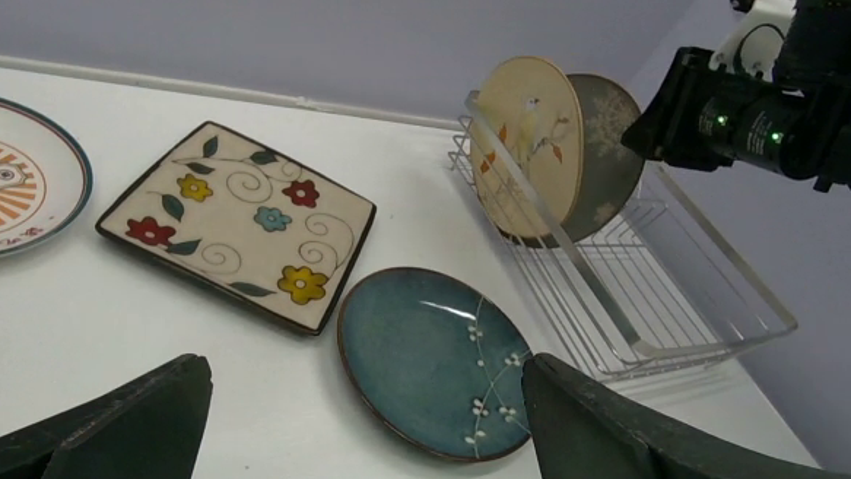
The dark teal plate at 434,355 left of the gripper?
no
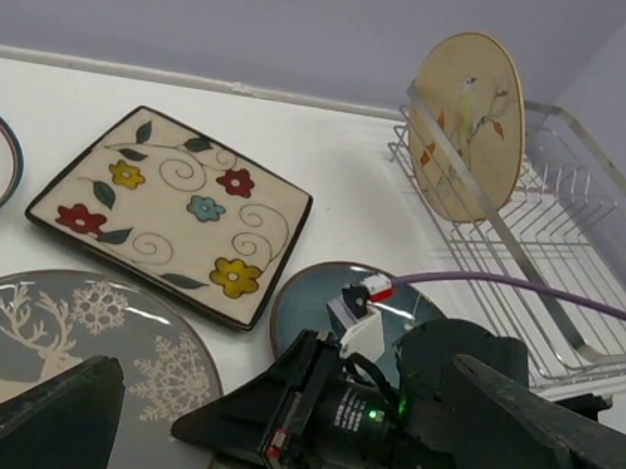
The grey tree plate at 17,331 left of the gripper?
yes
